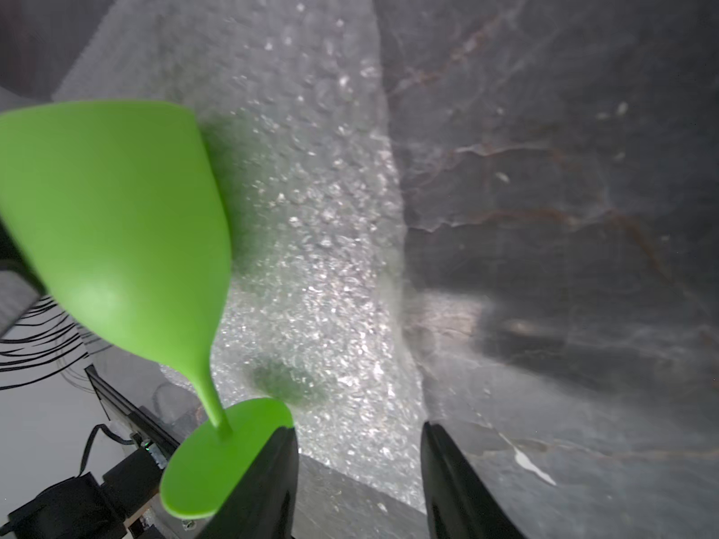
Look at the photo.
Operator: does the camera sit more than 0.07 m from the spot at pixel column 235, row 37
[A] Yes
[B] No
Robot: [A]
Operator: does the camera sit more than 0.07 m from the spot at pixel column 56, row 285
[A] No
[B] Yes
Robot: [B]
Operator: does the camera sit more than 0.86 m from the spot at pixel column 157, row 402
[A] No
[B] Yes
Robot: [A]
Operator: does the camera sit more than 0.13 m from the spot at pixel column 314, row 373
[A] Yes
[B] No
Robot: [A]
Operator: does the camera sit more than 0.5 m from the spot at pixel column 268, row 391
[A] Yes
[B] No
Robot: [B]
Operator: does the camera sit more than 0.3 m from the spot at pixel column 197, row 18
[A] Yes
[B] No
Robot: [B]
